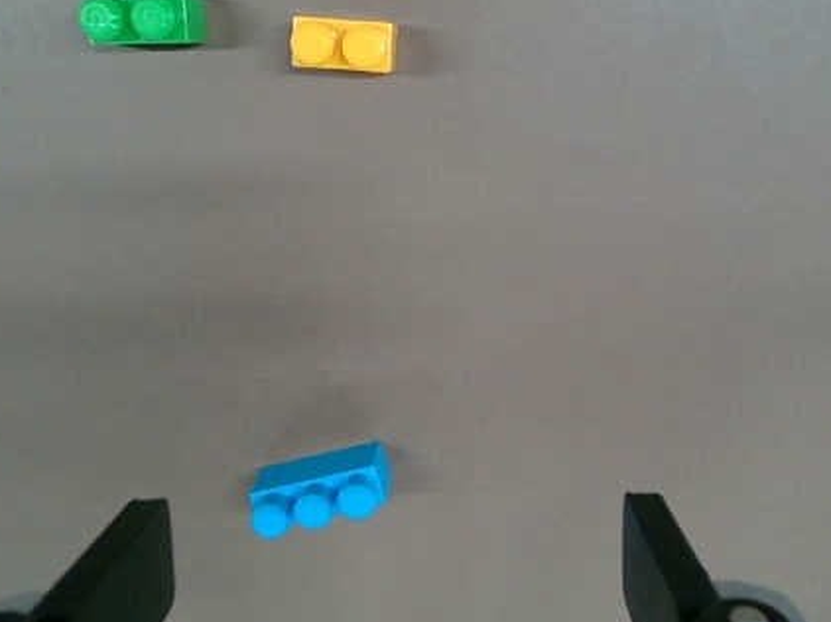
1. In standard image pixel coordinates, would the check x(the blue three-stud brick at (319, 489)) < x(the green two-stud brick at (142, 20)) pass?
No
2. If this shot were displayed mirrored, like a selfie preview, is the green two-stud brick at (142, 20) on the left or right of the blue three-stud brick at (319, 489)?
Right
